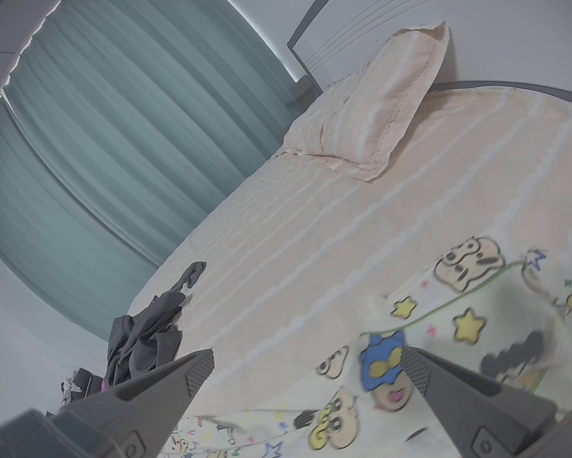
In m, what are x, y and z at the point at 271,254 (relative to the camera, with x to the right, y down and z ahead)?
(-0.027, 0.047, 0.372)

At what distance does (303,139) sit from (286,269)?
0.51 m

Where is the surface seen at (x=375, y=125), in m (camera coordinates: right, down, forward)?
(0.167, -0.203, 0.341)

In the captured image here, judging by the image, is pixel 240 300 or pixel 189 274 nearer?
pixel 240 300

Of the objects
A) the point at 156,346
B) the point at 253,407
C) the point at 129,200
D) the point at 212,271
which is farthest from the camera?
the point at 129,200

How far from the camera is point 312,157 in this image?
594 millimetres

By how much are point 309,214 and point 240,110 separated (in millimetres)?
1255

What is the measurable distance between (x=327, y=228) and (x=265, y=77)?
55.95 inches

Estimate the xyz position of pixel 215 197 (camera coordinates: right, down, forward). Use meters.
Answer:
(-0.529, -0.242, 1.462)

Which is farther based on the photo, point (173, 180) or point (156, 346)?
point (173, 180)

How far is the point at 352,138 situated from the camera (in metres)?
0.37

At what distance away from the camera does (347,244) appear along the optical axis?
26.0 centimetres

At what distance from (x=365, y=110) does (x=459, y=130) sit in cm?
18.1

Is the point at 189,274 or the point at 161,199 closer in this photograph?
the point at 189,274

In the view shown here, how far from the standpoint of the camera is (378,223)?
25.0cm

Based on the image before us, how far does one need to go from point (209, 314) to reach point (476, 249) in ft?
1.42

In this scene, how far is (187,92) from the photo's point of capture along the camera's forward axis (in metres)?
1.13

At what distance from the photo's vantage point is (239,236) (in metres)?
0.56

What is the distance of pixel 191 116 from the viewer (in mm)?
1209

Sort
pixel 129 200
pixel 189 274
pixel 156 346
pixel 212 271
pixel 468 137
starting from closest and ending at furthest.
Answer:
pixel 468 137 < pixel 156 346 < pixel 212 271 < pixel 189 274 < pixel 129 200

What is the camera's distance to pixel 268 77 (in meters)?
1.23

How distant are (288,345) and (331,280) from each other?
0.309ft

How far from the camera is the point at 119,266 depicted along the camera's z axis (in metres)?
1.45
